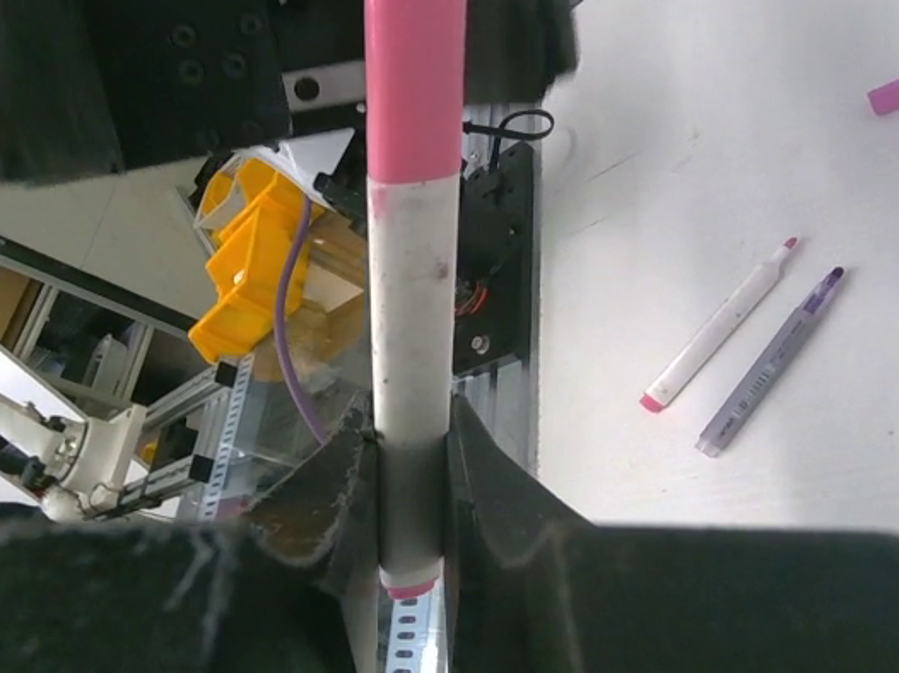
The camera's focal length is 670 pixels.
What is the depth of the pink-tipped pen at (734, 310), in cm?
32.8
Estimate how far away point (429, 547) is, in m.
0.12
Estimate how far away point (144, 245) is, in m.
2.68
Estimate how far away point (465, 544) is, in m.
0.07
